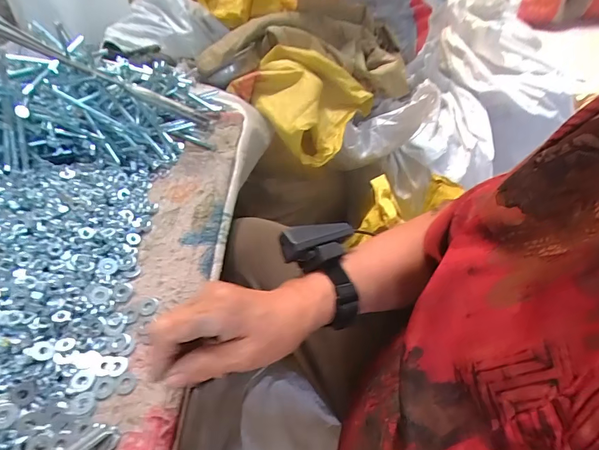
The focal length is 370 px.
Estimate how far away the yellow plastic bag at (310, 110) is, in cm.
66.3
